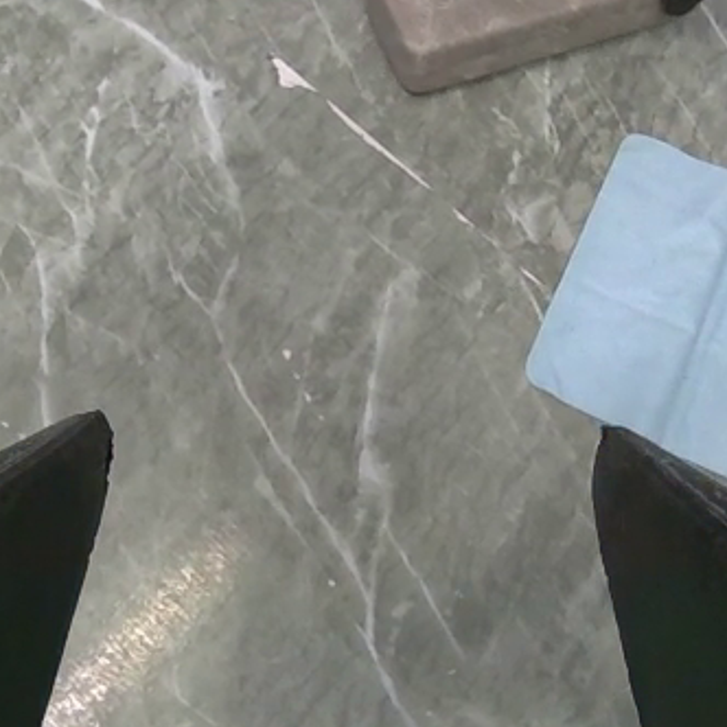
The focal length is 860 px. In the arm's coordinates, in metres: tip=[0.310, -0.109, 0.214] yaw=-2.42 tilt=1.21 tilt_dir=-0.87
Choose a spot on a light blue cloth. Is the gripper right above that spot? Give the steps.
Light blue cloth: pixel (699, 329)
Where the gripper would land: (335, 551)
Offset right in the picture ≈ 0.160 m
Offset up in the picture ≈ 0.100 m
Picture right, in the arm's axes = (cos(yaw), sin(yaw)) = (cos(-2.42), sin(-2.42)) = (-0.751, -0.661)
Picture up, in the arm's axes = (-sin(yaw), cos(yaw)) = (0.661, -0.751)
Move = offset right × picture right + offset up × picture up = 0.160 × (-0.751, -0.661) + 0.100 × (0.661, -0.751) = (-0.054, -0.181) m
Target = tip + move = (0.310, -0.109) + (-0.054, -0.181) = (0.256, -0.290) m
Distance to move = √((-0.054)² + (-0.181)²) = 0.189 m
Lined up (within 0.02 m)? 0.189 ≥ 0.02, so no
